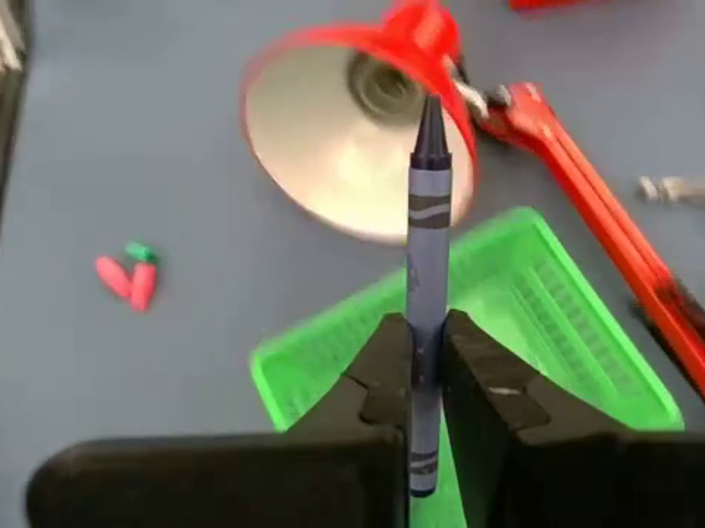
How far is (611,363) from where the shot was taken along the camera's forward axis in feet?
0.687

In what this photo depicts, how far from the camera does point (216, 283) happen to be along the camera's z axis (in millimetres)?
288

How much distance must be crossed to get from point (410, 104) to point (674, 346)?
0.621ft

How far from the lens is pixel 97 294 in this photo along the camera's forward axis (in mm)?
294

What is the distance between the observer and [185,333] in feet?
0.917

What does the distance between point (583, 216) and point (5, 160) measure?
37.3 cm

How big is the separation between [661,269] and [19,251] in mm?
373

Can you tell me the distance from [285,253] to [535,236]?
5.65 inches

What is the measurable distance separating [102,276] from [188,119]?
0.392 ft

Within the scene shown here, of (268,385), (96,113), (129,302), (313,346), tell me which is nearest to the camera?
(268,385)

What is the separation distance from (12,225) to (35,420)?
5.02 inches

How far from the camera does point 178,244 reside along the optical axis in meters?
0.299

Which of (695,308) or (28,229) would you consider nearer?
(695,308)

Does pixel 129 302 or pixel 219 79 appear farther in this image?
pixel 219 79

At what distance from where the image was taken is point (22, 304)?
0.974 ft

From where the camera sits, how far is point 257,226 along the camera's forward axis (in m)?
0.297

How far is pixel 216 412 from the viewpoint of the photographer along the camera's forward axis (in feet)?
0.863

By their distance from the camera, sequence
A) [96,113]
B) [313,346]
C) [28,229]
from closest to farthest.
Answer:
[313,346] < [28,229] < [96,113]

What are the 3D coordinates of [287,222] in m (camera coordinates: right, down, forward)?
(-0.040, -0.026, 0.296)

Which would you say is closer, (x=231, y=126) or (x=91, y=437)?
(x=91, y=437)

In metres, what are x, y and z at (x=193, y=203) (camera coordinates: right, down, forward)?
(-0.100, -0.039, 0.308)

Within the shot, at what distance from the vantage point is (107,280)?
28.7 centimetres

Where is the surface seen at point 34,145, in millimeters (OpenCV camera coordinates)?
(-216, -81, 336)
